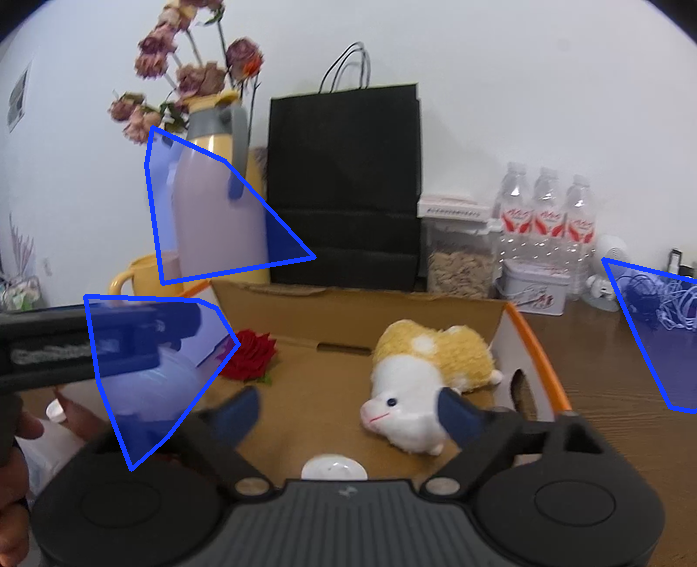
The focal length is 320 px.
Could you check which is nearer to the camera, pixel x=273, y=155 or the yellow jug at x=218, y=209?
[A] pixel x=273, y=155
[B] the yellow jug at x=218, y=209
[B]
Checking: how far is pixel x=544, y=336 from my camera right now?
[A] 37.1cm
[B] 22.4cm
[A]
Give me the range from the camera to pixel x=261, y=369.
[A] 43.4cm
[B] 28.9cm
[B]
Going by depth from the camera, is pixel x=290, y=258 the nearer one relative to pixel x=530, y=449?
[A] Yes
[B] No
[B]
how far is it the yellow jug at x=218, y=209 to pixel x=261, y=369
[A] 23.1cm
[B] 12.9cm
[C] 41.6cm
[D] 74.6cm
[A]
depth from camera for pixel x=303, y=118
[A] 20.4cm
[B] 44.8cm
[B]
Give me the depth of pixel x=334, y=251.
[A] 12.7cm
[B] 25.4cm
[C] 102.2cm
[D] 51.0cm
[D]
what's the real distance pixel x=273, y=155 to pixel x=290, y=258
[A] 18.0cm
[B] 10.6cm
[A]
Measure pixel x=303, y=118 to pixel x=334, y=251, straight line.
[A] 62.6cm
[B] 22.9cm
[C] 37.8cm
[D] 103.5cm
[B]
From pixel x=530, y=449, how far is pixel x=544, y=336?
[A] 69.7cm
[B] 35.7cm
[B]
